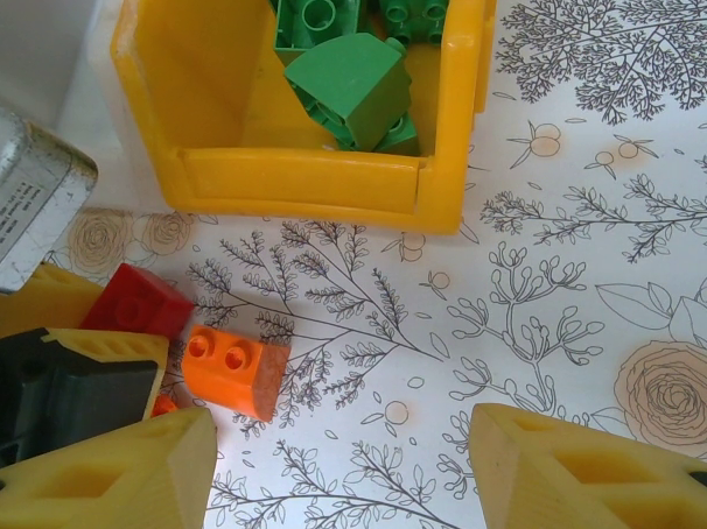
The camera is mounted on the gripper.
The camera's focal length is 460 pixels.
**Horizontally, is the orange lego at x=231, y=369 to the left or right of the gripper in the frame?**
left

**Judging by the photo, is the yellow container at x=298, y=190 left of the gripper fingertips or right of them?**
left

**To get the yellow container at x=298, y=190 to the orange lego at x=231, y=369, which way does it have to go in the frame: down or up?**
down

